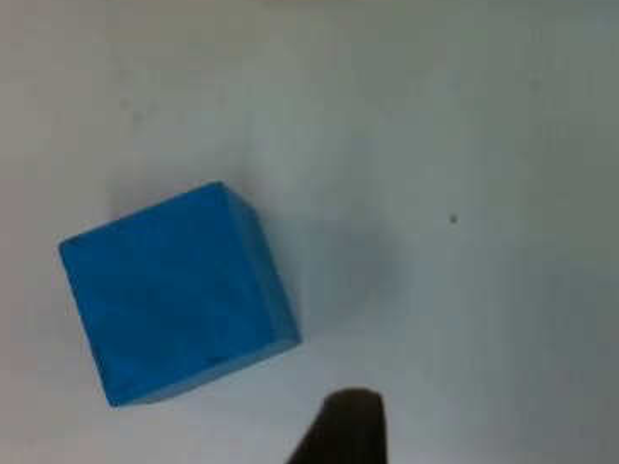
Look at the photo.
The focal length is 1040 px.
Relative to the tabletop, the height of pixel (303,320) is 0.0 centimeters.
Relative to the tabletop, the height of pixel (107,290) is 4.9 centimeters.
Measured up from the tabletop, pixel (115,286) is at 4.9 centimeters.
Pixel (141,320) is 4.9 centimeters above the tabletop.
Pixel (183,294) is 4.9 centimeters above the tabletop.
